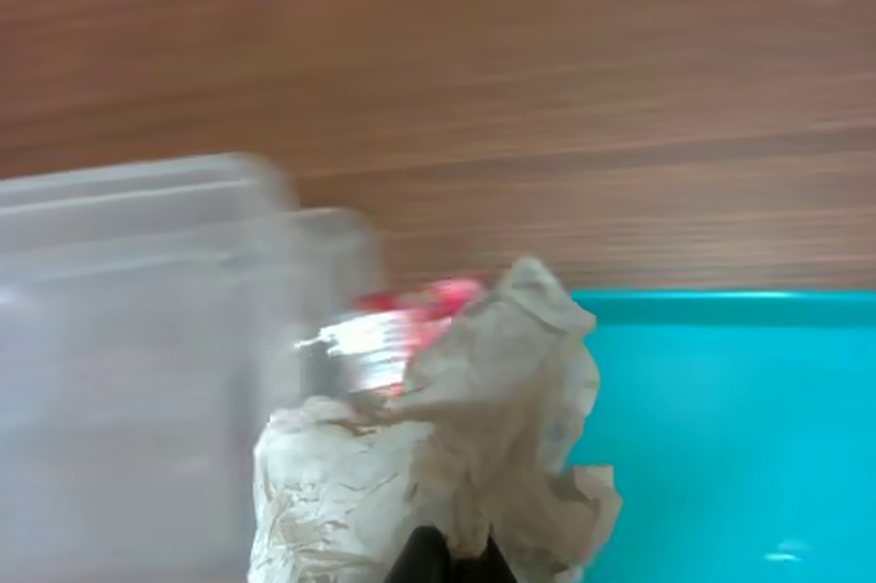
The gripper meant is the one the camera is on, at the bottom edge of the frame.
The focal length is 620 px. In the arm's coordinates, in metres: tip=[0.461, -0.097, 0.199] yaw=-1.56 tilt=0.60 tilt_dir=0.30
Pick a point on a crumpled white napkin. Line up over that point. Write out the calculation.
Crumpled white napkin: at (435, 453)
Going straight down, the gripper lands at: (530, 459)
Offset right in the picture ≈ -0.006 m
Offset up in the picture ≈ 0.015 m
Picture right, in the arm's axes = (cos(yaw), sin(yaw)) = (cos(-1.56), sin(-1.56)) = (0.011, -1.000)
Picture up, in the arm's axes = (-sin(yaw), cos(yaw)) = (1.000, 0.011)
Move = offset right × picture right + offset up × picture up = -0.006 × (0.011, -1.000) + 0.015 × (1.000, 0.011) = (0.015, 0.006) m
Goal = tip + move = (0.461, -0.097) + (0.015, 0.006) = (0.476, -0.091) m
Length of the move = √(0.015² + 0.006²) = 0.016 m
Already lined up (within 0.02 m)? 0.016 < 0.02, so yes
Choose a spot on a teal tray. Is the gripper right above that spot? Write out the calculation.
Teal tray: at (829, 470)
Going straight down, the gripper lands at: (530, 459)
Offset right in the picture ≈ 0.130 m
Offset up in the picture ≈ -0.002 m
Picture right, in the arm's axes = (cos(yaw), sin(yaw)) = (cos(-1.56), sin(-1.56)) = (0.011, -1.000)
Picture up, in the arm's axes = (-sin(yaw), cos(yaw)) = (1.000, 0.011)
Move = offset right × picture right + offset up × picture up = 0.130 × (0.011, -1.000) + (-0.002) × (1.000, 0.011) = (-0.001, -0.130) m
Goal = tip + move = (0.461, -0.097) + (-0.001, -0.130) = (0.460, -0.227) m
Length of the move = √((-0.001)² + (-0.130)²) = 0.130 m
Lined up (within 0.02 m)? 0.130 ≥ 0.02, so no
